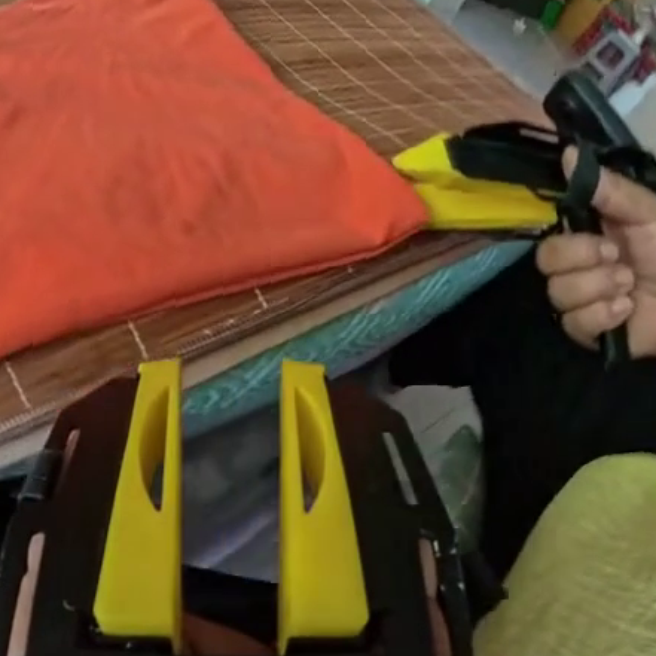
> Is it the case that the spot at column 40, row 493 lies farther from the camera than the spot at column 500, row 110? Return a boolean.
false
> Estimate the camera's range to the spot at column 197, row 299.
about 24.4cm
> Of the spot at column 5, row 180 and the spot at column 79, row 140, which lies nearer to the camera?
the spot at column 5, row 180
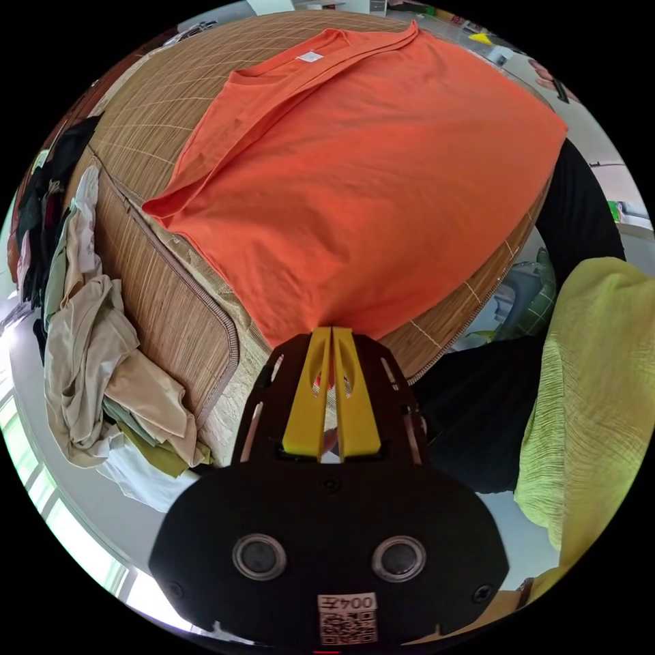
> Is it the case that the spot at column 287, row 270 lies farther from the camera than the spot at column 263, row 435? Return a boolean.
true
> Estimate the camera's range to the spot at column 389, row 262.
about 18.2cm
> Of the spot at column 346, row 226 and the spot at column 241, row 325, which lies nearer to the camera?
the spot at column 346, row 226
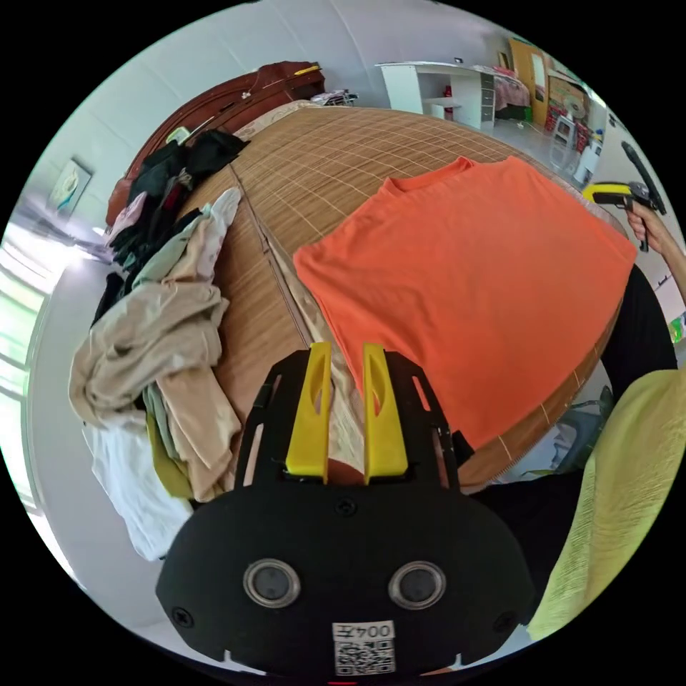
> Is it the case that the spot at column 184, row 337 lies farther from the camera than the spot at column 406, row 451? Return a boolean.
true
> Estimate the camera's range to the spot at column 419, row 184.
about 35.9cm
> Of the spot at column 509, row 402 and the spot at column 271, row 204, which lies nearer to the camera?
the spot at column 509, row 402
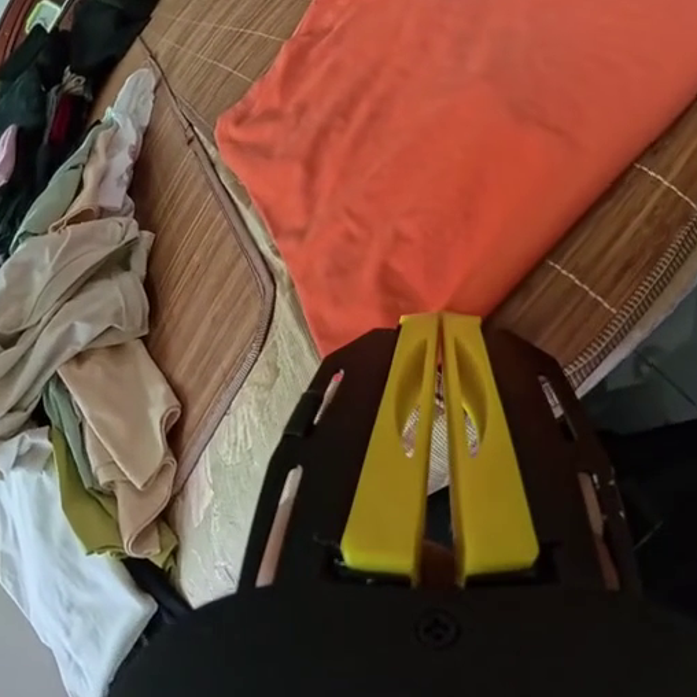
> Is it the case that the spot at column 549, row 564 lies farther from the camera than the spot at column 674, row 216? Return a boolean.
false
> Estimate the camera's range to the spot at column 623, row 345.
about 16.8cm
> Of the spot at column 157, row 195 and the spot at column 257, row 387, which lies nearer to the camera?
the spot at column 257, row 387
